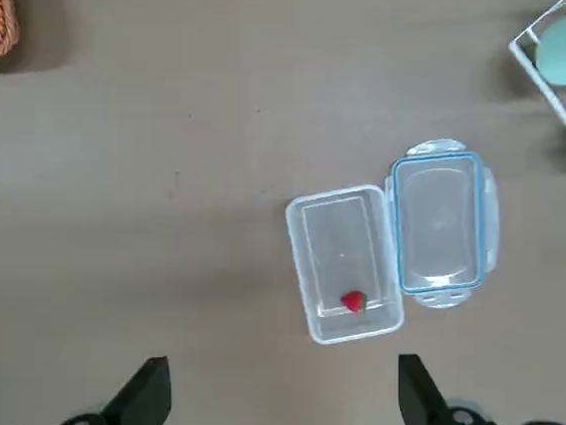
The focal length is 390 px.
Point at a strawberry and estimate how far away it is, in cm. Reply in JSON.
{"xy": [356, 302], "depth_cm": 56.9}
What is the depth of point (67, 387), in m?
0.601
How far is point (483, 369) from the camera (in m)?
0.605
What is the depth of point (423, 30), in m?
0.526
